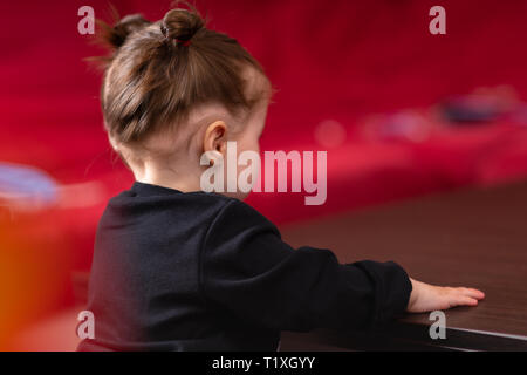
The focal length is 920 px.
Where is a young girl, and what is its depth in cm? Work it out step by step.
Pixel: (203, 233)
Opposite edges: (108, 29), (276, 346)
Apparent size = √((276 - 108)² + (346 - 29)²) = 359 px
Actual size ≈ 37.0 cm
Distance = focal length · actual size / apparent size = 920 · 37.0 / 359 = 94.8 cm
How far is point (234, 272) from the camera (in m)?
0.91
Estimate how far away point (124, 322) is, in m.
0.95
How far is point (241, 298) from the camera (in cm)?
90.2
